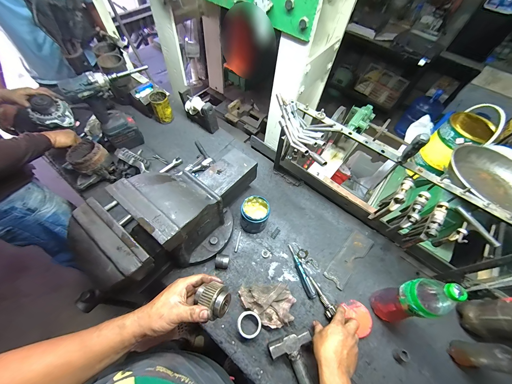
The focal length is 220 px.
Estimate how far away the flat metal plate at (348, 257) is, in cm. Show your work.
Opposite edges: (364, 235), (332, 281)
Physical size across the line of sight ≈ 18.3 cm
Apparent size = √((364 - 332)² + (281 - 235)²) = 56 px
Depth = focal length × physical size / apparent size = 220 × 18.3 / 56 = 71.9 cm
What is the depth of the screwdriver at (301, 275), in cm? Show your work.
Opposite edges: (287, 245), (313, 299)
Physical size across the line of sight ≈ 18.5 cm
Apparent size = √((313 - 287)² + (299 - 245)²) = 60 px
Depth = focal length × physical size / apparent size = 220 × 18.5 / 60 = 67.8 cm
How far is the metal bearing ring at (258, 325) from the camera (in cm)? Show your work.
Opposite edges: (249, 310), (249, 339)
Physical size across the line of sight ≈ 7.9 cm
Apparent size = 339 - 310 = 29 px
Depth = focal length × physical size / apparent size = 220 × 7.9 / 29 = 59.9 cm
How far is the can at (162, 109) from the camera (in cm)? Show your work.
Opposite edges: (157, 90), (165, 124)
Physical size across the line of sight ≈ 15.3 cm
Apparent size = √((165 - 157)² + (124 - 90)²) = 35 px
Depth = focal length × physical size / apparent size = 220 × 15.3 / 35 = 96.2 cm
